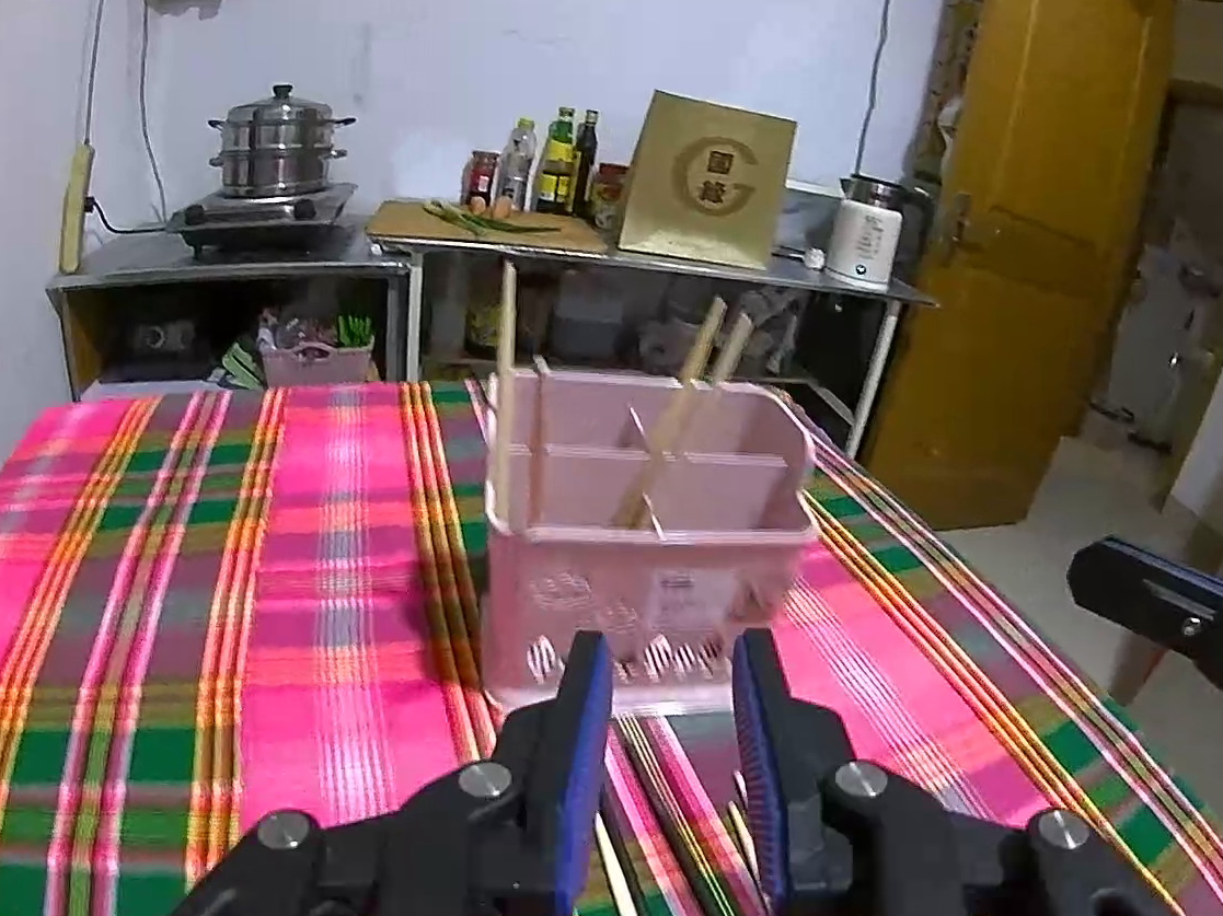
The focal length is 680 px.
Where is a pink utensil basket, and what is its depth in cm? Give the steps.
Location: (711, 561)
Opposite edges: (489, 532), (802, 554)
Apparent size = sqrt((802 - 489)**2 + (554 - 532)**2) = 314 px
Physical size ~ 13.6 cm
Depth = focal length * physical size / apparent size = 680 * 13.6 / 314 = 29.5 cm
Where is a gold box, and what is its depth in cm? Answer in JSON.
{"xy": [705, 186], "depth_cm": 115.2}
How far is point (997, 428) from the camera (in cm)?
181.3
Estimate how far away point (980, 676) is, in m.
0.383
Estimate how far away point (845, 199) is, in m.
1.304
